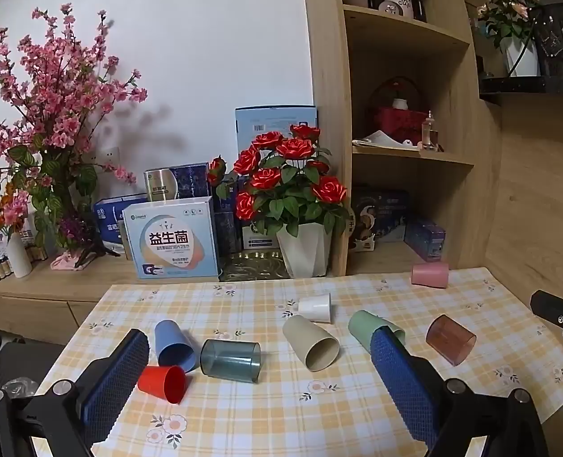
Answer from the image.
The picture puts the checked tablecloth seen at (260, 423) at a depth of 33.4 cm.
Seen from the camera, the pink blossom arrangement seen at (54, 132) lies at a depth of 63.2 cm.
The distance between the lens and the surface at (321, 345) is 47.3 cm.
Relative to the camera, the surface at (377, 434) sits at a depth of 30.2 cm.
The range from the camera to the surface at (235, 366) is 39.4 cm.
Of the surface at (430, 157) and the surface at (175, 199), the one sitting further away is the surface at (175, 199).
